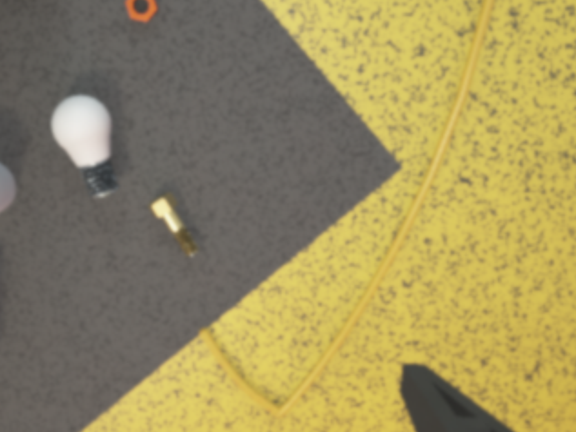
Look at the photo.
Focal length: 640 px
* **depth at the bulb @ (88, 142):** 0.299 m.
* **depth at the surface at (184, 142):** 0.328 m.
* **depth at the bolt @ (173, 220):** 0.328 m.
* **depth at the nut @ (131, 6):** 0.302 m.
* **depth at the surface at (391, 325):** 0.364 m.
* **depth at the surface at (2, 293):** 0.344 m.
